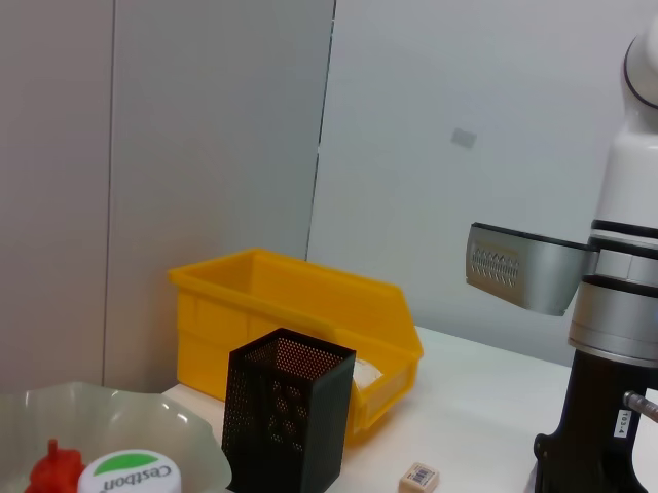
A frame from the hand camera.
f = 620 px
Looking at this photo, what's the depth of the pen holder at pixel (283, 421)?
approx. 44.2cm
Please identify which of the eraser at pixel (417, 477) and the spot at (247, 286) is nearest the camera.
the eraser at pixel (417, 477)
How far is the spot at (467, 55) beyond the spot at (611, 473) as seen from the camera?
approx. 41.5cm
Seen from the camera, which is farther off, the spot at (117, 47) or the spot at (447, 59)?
the spot at (447, 59)
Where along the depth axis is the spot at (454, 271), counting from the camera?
approx. 88.3cm
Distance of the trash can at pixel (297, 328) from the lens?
approx. 53.0cm
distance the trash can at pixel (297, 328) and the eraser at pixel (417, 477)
approx. 15.3cm
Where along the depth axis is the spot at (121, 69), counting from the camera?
approx. 52.6cm
